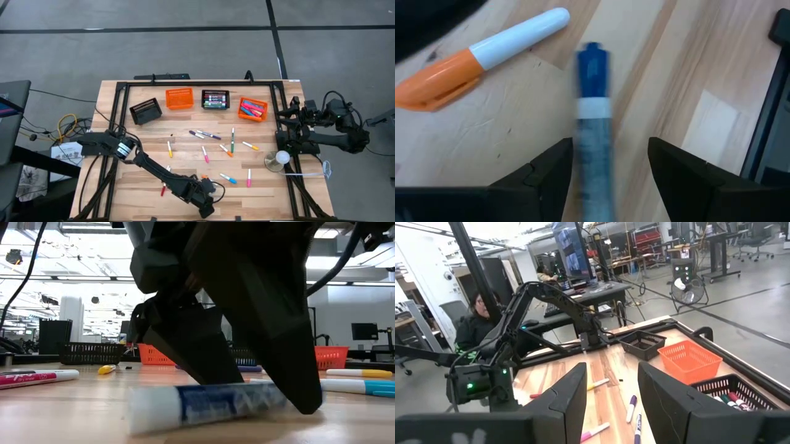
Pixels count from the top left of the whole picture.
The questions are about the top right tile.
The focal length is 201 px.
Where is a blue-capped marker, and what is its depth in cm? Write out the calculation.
Position in the image: (593, 105)
Edges: (578, 133), (610, 132)
Size in pixels = √((610 − 578)² + (133 − 132)²) = 32 px
Real size ≈ 1.6 cm
Depth = focal length × real size / size in pixels = 201 × 1.6 / 32 = 10.1 cm
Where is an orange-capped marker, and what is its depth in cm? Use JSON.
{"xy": [488, 56], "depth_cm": 8.5}
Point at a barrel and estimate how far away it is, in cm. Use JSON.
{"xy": [595, 150], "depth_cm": 9.3}
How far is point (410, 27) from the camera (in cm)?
8.5
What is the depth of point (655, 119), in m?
0.113
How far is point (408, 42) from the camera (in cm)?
8.5
